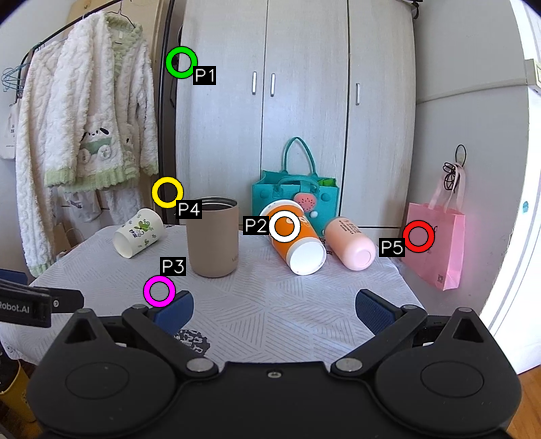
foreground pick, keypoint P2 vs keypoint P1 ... Keypoint P2.
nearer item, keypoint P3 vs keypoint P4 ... Keypoint P3.
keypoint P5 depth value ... 86.8cm.
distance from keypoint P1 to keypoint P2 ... 88.2cm.
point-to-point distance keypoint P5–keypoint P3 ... 91.5cm.
